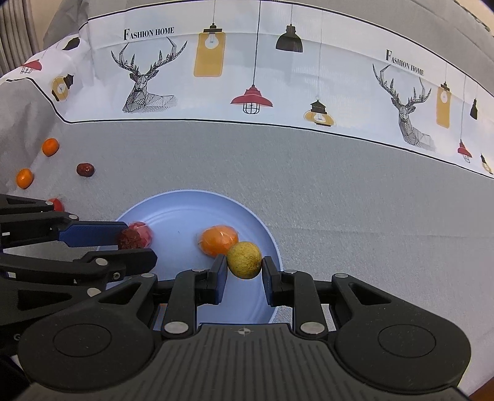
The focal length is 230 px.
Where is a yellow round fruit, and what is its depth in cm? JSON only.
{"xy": [244, 260], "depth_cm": 13.9}
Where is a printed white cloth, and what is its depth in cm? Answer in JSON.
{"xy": [247, 77], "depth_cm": 43.5}
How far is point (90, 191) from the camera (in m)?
0.296
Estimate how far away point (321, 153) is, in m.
0.371
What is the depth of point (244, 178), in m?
0.326
